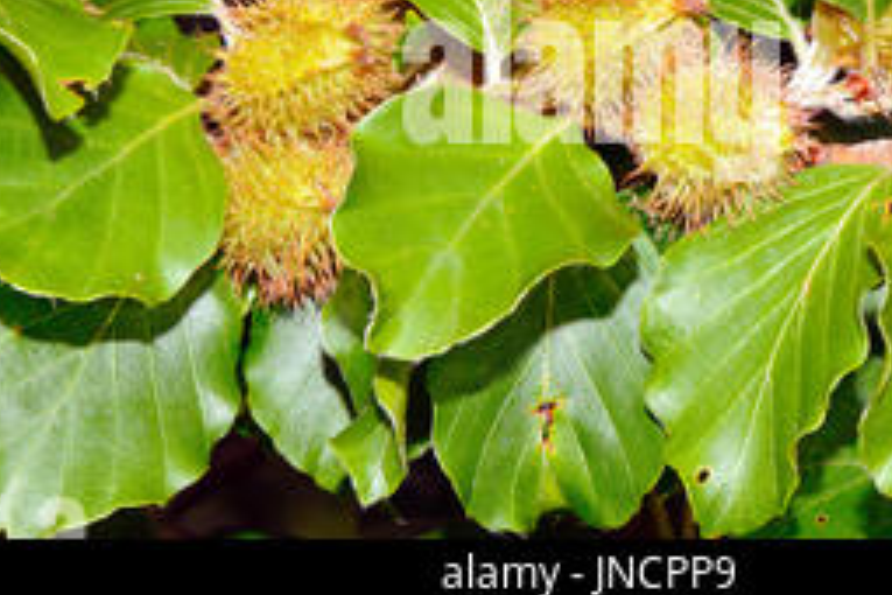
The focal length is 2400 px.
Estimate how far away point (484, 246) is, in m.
0.268
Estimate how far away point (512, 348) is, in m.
0.293
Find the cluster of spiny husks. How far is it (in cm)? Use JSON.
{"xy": [313, 57], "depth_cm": 27.9}
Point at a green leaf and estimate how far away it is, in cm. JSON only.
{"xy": [760, 337], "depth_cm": 28.5}
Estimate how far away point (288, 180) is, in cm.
28.1
